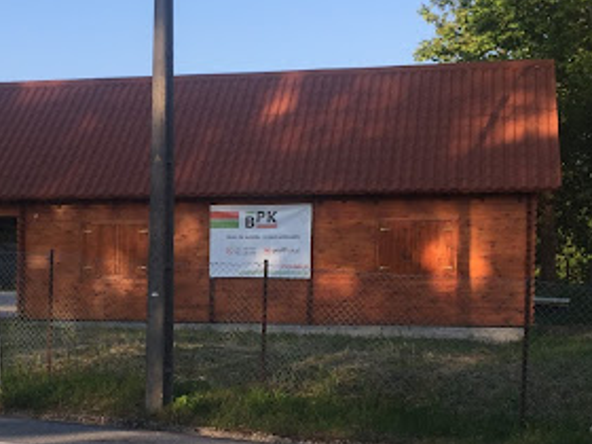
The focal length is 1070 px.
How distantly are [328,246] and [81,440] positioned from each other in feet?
42.4

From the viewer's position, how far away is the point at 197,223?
23.6 m

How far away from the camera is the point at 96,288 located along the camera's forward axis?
78.1 ft

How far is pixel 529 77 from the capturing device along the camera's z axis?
25033mm

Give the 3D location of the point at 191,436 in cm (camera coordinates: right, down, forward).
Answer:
(-113, 233, 1148)

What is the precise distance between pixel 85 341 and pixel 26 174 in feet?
23.7

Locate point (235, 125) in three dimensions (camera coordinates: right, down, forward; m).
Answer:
(-1.41, -2.20, 25.11)

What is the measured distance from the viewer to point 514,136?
2350 centimetres

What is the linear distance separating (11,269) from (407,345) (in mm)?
14339

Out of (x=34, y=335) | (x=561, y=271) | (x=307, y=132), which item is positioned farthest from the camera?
(x=561, y=271)

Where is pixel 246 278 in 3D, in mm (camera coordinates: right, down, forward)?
(-1082, 1218, 23331)

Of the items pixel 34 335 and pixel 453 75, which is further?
pixel 453 75

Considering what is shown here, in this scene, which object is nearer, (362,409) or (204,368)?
(362,409)

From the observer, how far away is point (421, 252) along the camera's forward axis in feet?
75.3

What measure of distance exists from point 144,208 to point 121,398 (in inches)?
438

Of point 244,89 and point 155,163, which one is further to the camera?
point 244,89

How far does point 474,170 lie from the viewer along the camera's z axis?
2275 centimetres

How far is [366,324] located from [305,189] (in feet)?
10.2

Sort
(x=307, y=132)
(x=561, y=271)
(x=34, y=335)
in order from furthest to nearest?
(x=561, y=271) > (x=307, y=132) > (x=34, y=335)

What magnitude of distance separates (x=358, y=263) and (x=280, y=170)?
2.64 meters

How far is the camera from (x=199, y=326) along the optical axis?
2327 cm

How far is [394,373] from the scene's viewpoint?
1486 cm

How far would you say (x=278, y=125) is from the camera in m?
24.9
